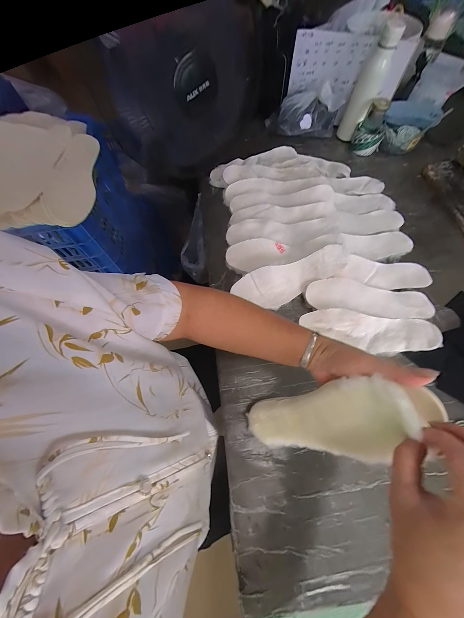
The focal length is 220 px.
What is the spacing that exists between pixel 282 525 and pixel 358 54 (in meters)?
1.10

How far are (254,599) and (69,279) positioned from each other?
1.558 feet

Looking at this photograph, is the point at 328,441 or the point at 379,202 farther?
the point at 379,202

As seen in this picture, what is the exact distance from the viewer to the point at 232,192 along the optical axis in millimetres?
609

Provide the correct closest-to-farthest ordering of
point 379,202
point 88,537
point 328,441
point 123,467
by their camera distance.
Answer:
point 88,537 → point 123,467 → point 328,441 → point 379,202

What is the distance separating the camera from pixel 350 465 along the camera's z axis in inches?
14.54

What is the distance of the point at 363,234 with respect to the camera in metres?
0.55

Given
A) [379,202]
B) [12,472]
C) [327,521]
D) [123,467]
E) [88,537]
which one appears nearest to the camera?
[12,472]

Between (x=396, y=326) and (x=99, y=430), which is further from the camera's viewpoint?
(x=396, y=326)

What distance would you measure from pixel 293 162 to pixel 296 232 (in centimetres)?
25.8

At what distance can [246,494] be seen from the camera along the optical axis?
35.9cm

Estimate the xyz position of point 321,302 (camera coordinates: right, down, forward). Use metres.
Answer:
(0.197, -0.015, 0.487)

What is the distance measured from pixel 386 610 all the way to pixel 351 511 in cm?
21.2

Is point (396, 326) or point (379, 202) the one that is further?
point (379, 202)

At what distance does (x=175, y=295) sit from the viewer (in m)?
0.30

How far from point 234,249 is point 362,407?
1.318 ft

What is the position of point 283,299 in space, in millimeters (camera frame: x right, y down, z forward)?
(113, -21, 490)

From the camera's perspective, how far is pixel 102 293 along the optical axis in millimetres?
221

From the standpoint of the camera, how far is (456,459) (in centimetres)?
16.4

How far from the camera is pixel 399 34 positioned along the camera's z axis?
550 mm

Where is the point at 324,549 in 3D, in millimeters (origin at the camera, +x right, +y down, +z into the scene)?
(135, 353, 327)

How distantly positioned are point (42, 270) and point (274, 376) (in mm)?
386

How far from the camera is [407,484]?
18.4cm
